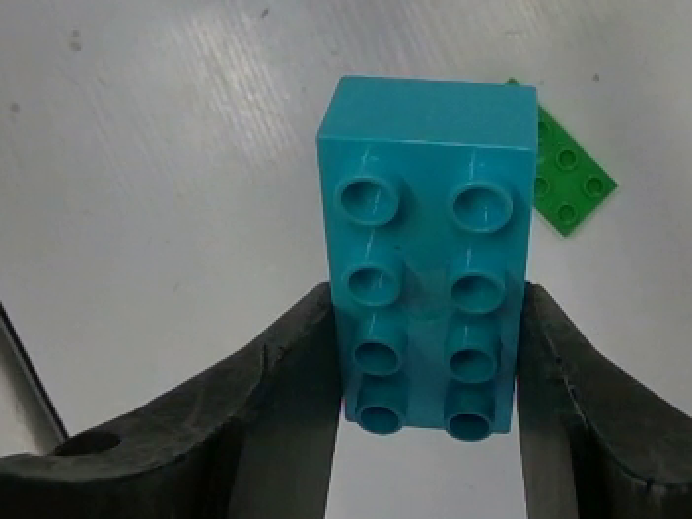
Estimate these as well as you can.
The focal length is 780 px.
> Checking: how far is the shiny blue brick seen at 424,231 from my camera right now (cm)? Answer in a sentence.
Seen from the camera, the shiny blue brick seen at 424,231 lies at a depth of 11.7 cm.
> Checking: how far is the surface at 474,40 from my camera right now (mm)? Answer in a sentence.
The camera sees the surface at 474,40 at a depth of 317 mm.
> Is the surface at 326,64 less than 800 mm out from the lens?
Yes
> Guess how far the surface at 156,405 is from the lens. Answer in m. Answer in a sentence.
From where the picture was taken, the surface at 156,405 is about 0.093 m away.
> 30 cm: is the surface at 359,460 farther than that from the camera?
Yes
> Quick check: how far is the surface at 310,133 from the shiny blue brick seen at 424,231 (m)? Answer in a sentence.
The direct distance between the surface at 310,133 and the shiny blue brick seen at 424,231 works out to 0.225 m.
